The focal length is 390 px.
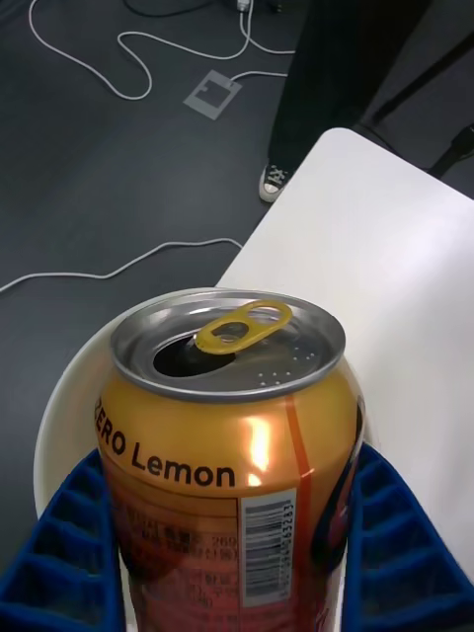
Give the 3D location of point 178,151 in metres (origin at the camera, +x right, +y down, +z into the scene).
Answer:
(-0.239, -0.697, 1.616)

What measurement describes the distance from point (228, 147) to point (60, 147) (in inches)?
26.98

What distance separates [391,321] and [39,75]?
187.0 cm

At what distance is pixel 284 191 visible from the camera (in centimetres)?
61.2

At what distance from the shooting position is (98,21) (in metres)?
1.806

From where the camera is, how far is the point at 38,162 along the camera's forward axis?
1522 mm

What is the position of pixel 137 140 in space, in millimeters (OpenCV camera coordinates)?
(-408, -741, 1612)

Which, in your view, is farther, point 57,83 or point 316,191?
point 57,83

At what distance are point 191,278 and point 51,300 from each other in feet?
1.611

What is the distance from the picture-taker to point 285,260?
1.867 feet

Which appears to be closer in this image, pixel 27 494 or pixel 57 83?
pixel 27 494

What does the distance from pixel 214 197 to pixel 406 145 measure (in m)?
0.904

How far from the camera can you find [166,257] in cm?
144.2

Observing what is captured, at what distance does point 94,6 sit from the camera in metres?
1.833

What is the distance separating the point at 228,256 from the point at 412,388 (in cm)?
103.3

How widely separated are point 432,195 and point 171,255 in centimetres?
98.3

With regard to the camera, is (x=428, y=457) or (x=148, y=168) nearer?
(x=428, y=457)

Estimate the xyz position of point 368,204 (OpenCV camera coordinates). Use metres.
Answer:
(0.214, -0.182, 0.622)

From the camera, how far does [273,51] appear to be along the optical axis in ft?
6.104

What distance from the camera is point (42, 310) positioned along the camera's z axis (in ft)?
4.376

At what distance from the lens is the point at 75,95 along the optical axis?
5.425 feet

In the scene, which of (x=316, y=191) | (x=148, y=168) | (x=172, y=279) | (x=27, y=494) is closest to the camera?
(x=316, y=191)

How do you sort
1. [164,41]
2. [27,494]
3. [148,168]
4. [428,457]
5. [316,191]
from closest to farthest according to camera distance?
[428,457] → [316,191] → [27,494] → [148,168] → [164,41]
